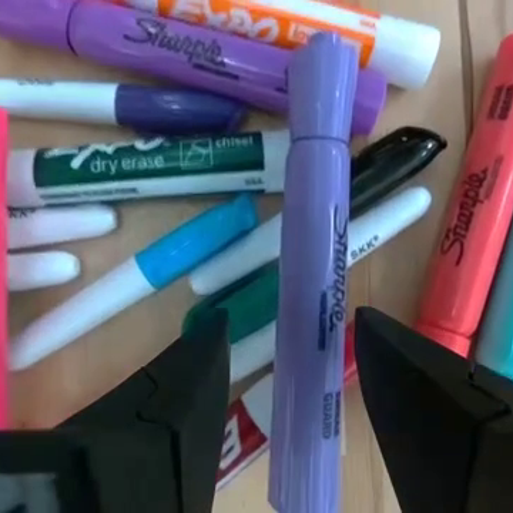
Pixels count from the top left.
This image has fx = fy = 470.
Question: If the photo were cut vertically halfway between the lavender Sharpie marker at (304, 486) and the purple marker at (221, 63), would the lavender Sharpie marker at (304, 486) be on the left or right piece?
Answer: Right

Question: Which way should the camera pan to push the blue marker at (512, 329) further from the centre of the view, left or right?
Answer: Left

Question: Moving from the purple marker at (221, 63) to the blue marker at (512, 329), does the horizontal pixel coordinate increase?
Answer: Yes

